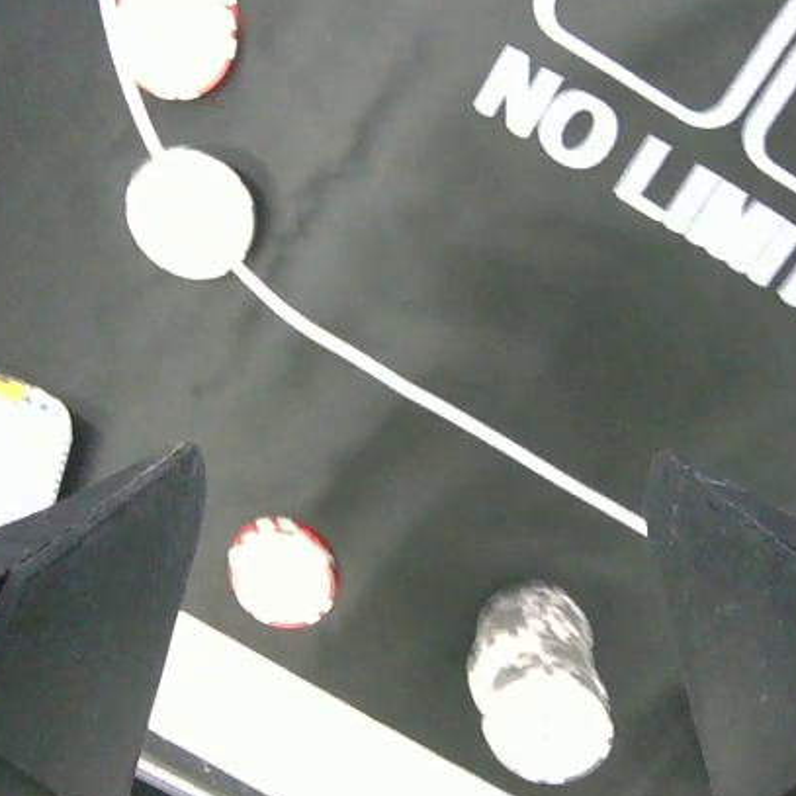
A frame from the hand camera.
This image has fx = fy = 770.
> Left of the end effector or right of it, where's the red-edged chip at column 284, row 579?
Left, I think.
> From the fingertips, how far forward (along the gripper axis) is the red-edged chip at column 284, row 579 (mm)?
The red-edged chip at column 284, row 579 is 44 millimetres ahead.
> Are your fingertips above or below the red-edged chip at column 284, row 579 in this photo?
The fingertips appear above the red-edged chip at column 284, row 579 in the photo.
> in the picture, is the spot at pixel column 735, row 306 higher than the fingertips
Yes.
